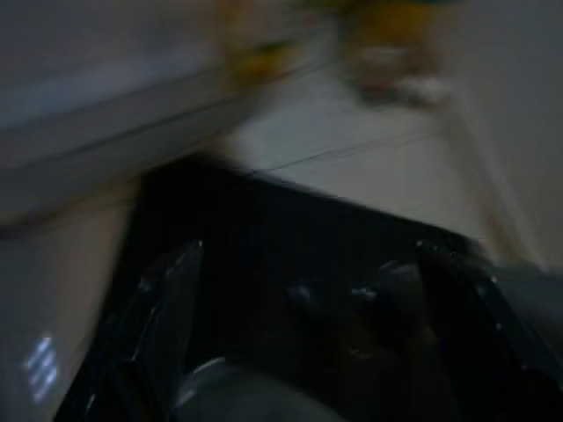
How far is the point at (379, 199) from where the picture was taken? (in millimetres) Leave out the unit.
825
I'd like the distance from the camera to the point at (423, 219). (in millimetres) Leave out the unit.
831
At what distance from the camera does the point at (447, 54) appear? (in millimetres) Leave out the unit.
1009
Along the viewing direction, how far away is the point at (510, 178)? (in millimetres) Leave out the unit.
976
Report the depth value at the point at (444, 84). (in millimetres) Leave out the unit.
985
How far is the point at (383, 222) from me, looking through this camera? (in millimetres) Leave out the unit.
806
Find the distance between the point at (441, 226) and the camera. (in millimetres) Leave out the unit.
840
